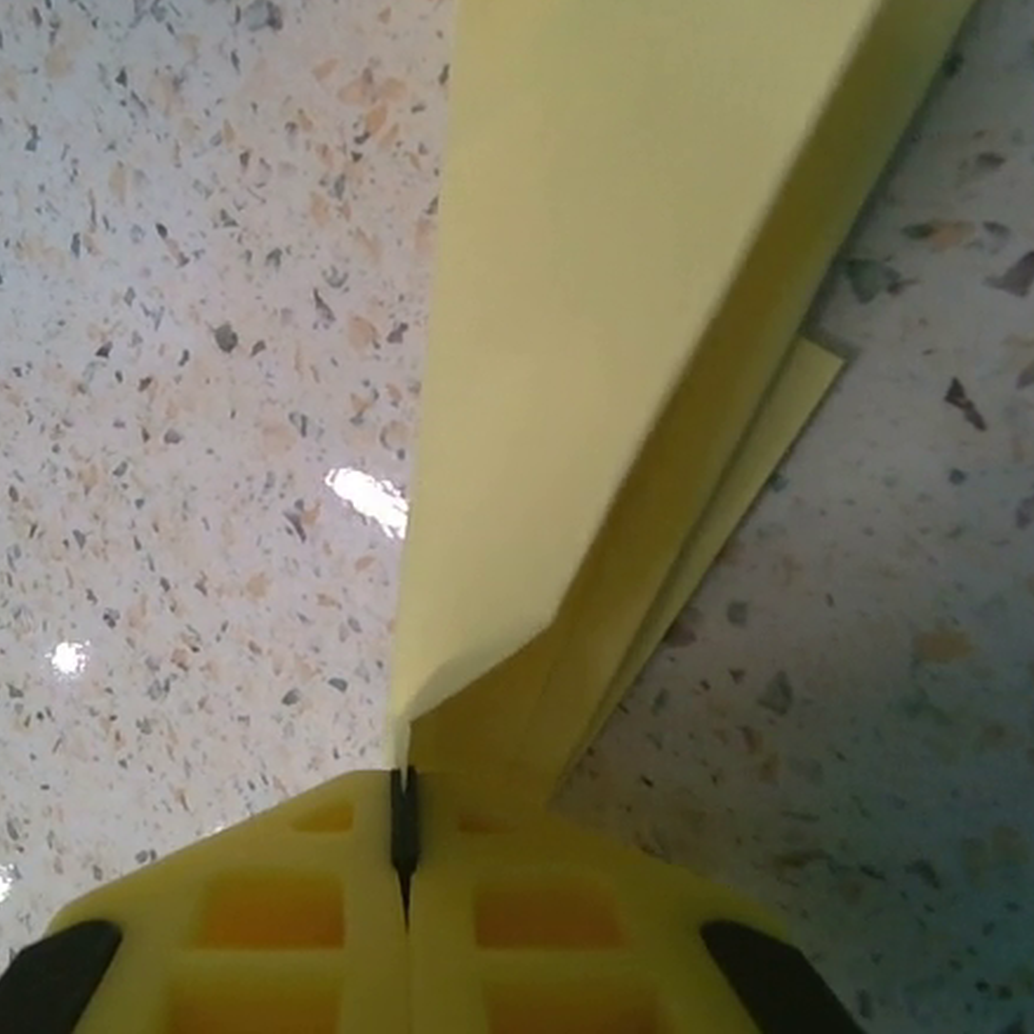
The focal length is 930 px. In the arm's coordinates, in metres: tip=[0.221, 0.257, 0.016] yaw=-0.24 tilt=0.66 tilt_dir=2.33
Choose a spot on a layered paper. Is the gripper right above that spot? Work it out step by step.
Layered paper: at (651, 257)
Going straight down, the gripper lands at: (459, 782)
Gap right in the image ≈ 0.023 m
Gap up in the image ≈ 0.055 m
Image right, in the arm's axes = (cos(yaw), sin(yaw)) = (cos(-0.24), sin(-0.24)) = (0.971, -0.238)
Image up, in the arm's axes = (-sin(yaw), cos(yaw)) = (0.238, 0.971)
Move = gap right × image right + gap up × image up = 0.023 × (0.971, -0.238) + 0.055 × (0.238, 0.971) = (0.035, 0.048) m
Target = tip + move = (0.221, 0.257) + (0.035, 0.048) = (0.256, 0.305) m
Length of the move = √(0.035² + 0.048²) = 0.059 m
Lined up (within 0.02 m)? 0.059 ≥ 0.02, so no
